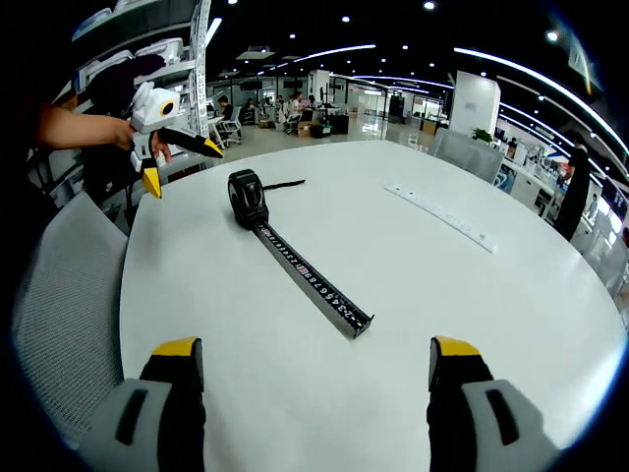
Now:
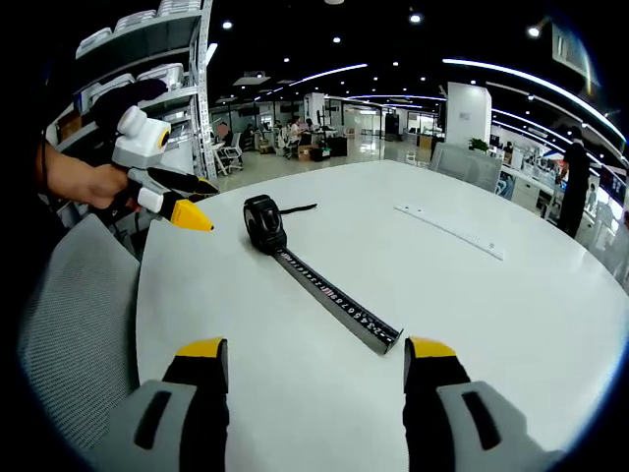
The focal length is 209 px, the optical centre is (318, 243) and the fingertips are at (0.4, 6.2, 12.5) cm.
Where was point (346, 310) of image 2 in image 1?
[318, 290]
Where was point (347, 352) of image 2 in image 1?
[316, 333]
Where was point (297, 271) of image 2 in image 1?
[275, 248]
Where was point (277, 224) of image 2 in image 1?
[259, 199]
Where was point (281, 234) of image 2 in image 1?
[263, 209]
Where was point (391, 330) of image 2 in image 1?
[362, 315]
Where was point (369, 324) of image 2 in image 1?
[340, 306]
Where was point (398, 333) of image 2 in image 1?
[368, 318]
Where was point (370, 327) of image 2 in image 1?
[340, 310]
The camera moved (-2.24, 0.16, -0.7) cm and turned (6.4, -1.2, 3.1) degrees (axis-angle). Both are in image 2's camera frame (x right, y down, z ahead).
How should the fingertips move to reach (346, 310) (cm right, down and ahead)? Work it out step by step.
In image 1: (318, 290)
Lens distortion: too large to triangulate
Depth by eye: about 22.0 cm
Right of the camera: about 3.0 cm
Down from the camera: about 7.3 cm
Offset = (right, down, depth) - fingertips = (3.0, 7.3, 22.0) - (0.4, 6.2, 12.5) = (2.6, 1.1, 9.5) cm
Between the fingers? no
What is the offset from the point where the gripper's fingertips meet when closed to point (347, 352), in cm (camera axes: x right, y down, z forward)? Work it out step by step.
In image 1: (316, 333)
Lens distortion: too large to triangulate
Depth by eye: about 19.1 cm
Right of the camera: about 2.9 cm
Down from the camera: about 11.1 cm
Offset = (right, down, depth) - fingertips = (2.9, 11.1, 19.1) - (0.4, 6.2, 12.5) = (2.5, 4.9, 6.6) cm
Between the fingers? no
